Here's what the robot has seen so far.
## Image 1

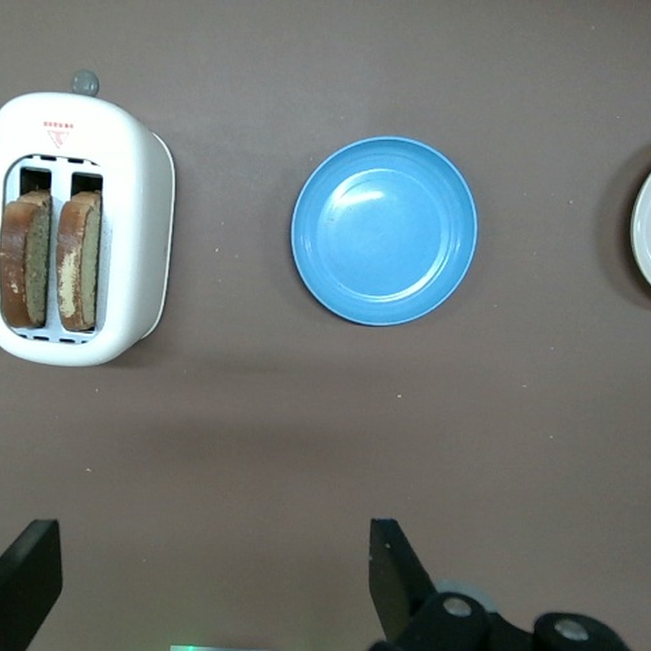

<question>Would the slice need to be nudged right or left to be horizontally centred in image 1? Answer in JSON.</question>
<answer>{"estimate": "right"}</answer>
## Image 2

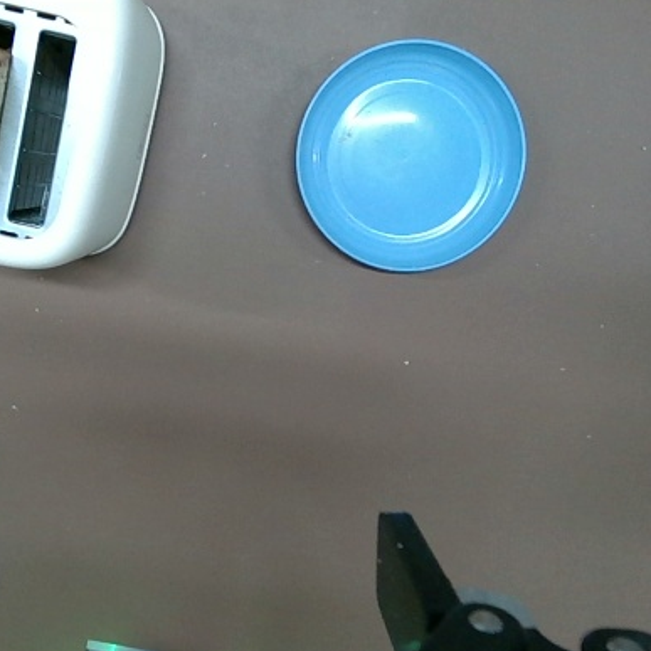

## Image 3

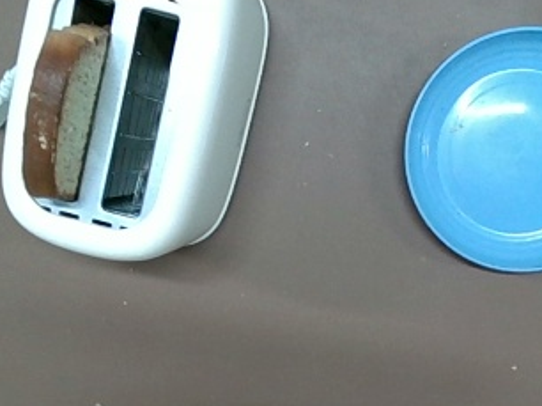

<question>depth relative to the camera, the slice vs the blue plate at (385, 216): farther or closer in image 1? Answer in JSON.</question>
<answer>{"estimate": "closer"}</answer>
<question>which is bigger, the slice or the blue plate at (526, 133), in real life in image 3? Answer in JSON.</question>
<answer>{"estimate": "blue plate"}</answer>
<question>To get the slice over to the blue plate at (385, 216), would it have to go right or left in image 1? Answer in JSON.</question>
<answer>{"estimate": "right"}</answer>
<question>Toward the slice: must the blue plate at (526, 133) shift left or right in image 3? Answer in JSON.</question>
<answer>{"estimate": "left"}</answer>
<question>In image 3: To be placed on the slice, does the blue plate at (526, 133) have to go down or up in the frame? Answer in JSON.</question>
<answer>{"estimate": "up"}</answer>
